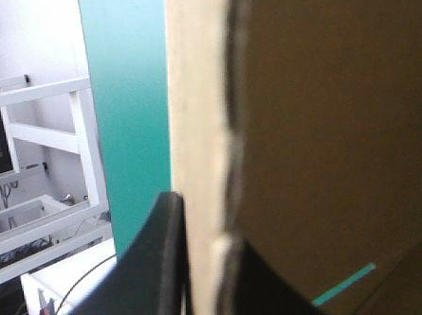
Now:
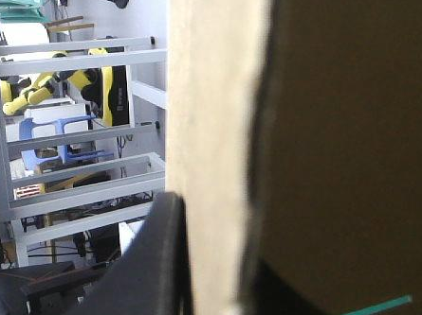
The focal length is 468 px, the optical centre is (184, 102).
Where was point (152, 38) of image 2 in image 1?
[26, 76]
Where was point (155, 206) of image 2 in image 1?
on the gripper
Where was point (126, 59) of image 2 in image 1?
[0, 100]
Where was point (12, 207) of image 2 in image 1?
out of view
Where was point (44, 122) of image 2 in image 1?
out of view
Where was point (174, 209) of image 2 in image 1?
on the gripper
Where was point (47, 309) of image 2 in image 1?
out of view
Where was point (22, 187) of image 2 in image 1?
out of view
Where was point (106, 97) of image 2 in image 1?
out of view
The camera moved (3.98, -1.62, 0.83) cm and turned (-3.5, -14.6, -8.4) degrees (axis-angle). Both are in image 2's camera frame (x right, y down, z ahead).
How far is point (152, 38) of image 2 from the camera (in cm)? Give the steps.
Match in image 1: (26, 76)
Lens distortion: small
Corrected for the turn = (26, 76) rotated by (3.5, 14.6, 8.4) degrees = (157, 36)
Parallax in x = 157 - 152 = 5 px, too small to triangulate
Depth ≈ 336.0 cm
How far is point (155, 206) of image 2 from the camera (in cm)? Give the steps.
Match in image 1: it moves with the camera, so can't triangulate
Depth ≈ 10.6 cm
